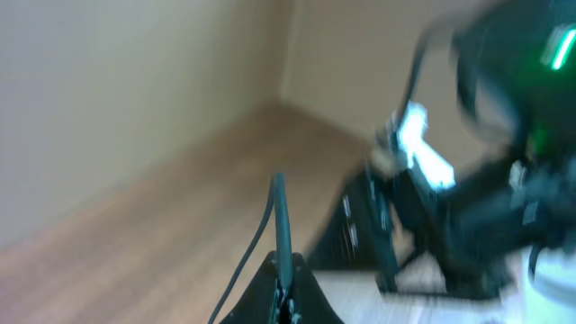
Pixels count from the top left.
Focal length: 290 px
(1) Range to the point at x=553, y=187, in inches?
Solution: Approximately 5.7 in.
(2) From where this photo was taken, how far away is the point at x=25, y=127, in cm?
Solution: Approximately 42.6 cm.
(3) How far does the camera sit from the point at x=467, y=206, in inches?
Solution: Approximately 6.6 in.
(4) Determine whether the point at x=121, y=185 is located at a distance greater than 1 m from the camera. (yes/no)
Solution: No.
